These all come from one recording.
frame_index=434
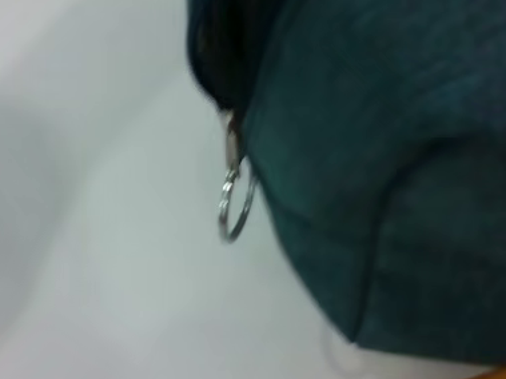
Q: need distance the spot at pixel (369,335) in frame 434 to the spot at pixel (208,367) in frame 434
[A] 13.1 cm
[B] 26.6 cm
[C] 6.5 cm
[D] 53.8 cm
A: [C]
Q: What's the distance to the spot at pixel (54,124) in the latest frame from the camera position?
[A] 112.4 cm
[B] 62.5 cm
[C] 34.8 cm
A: [C]
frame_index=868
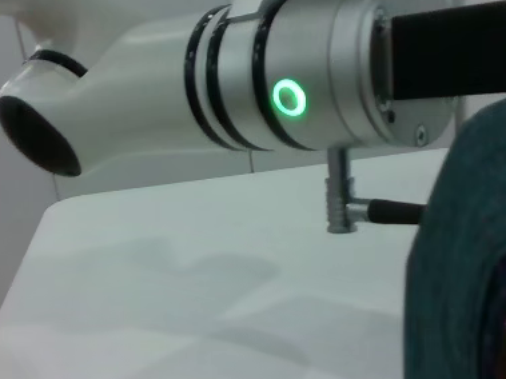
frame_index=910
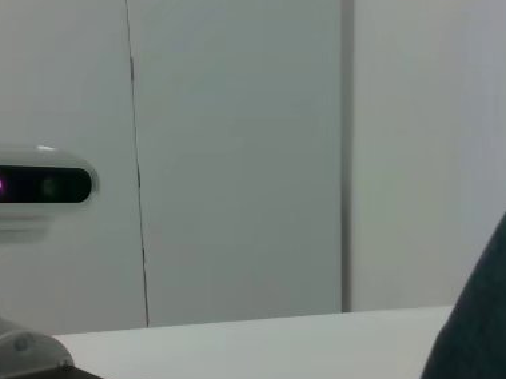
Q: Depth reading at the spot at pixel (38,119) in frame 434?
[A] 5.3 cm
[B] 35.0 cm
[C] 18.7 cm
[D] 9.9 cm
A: [B]
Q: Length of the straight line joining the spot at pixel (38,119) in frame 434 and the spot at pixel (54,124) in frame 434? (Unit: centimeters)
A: 0.8 cm.
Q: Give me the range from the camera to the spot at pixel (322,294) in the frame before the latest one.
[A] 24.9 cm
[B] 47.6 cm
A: [B]
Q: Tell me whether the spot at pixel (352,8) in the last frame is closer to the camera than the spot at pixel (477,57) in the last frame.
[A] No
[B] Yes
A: [A]
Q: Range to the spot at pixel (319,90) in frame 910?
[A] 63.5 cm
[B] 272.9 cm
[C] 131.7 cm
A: [C]
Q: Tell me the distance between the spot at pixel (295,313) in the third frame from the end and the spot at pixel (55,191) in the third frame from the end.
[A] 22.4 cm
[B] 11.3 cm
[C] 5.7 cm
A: [B]
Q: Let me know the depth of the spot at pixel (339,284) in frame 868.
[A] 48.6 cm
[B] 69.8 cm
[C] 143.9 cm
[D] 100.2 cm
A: [A]
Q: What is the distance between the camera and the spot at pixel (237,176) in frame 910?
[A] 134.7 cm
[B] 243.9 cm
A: [A]
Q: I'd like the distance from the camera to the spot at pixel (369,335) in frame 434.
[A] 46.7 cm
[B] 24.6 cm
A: [B]
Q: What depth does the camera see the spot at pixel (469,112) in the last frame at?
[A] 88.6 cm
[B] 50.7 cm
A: [A]
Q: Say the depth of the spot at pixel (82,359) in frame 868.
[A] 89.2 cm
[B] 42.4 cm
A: [B]
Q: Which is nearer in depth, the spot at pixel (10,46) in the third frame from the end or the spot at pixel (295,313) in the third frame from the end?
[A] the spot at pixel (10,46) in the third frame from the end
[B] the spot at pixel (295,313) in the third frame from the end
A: [B]
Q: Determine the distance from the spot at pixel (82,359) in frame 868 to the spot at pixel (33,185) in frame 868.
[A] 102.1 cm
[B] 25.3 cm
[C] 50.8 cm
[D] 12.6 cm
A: [A]
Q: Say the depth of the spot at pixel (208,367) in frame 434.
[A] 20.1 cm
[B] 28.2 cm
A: [B]
